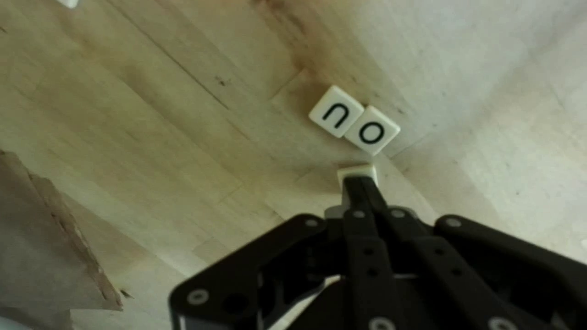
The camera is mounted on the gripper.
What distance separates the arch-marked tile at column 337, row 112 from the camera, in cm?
15.0
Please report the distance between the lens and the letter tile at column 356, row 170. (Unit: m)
0.169
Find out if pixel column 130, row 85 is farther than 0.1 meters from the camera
Yes.
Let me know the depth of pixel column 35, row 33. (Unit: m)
0.151
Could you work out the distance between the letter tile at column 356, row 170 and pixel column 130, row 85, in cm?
11.7
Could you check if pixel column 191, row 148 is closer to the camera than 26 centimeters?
Yes.
